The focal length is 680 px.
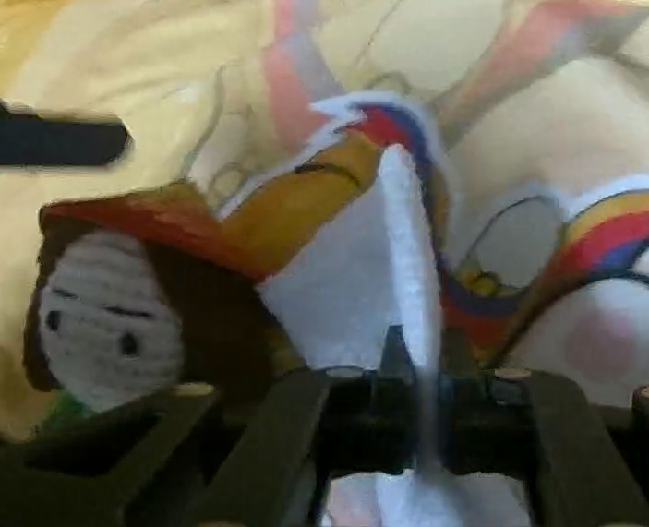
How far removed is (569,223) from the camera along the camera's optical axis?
0.625ft

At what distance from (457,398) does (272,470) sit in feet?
0.114

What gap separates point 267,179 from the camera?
0.246 meters

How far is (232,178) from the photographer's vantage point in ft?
0.832

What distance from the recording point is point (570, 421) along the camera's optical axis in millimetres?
78

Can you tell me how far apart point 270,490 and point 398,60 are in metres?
0.201

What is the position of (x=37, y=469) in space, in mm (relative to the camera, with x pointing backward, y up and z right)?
(-70, -23, -32)

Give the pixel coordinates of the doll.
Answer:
[107,316]

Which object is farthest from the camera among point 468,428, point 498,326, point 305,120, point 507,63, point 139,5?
point 139,5

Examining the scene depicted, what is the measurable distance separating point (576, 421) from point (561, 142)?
14.1 centimetres

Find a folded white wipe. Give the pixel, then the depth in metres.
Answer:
(412, 242), 0.140 metres

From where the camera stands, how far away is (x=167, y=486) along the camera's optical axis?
72mm

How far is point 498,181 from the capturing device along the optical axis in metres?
0.206

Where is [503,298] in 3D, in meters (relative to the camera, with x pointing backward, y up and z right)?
(-0.192, -0.010, 0.051)

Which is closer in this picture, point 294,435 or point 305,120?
point 294,435

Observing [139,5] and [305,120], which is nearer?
[305,120]

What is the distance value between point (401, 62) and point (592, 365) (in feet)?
0.421

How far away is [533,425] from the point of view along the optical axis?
81mm

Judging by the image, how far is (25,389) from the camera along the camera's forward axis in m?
0.261
